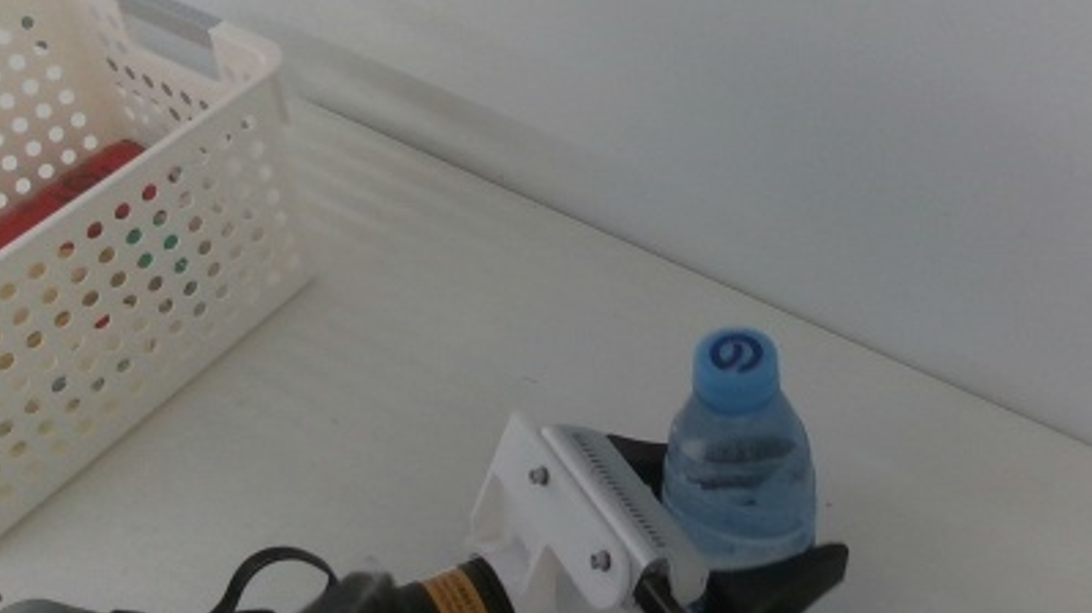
The perforated basket at (20, 368) and the bottle at (737, 469) sit about three hundred thirty-eight millimetres from each other.
The range from the camera to the perforated basket at (20, 368) is five hundred fifty-seven millimetres.
To fit around the bottle at (737, 469), the fingers should spread fifty-two millimetres.
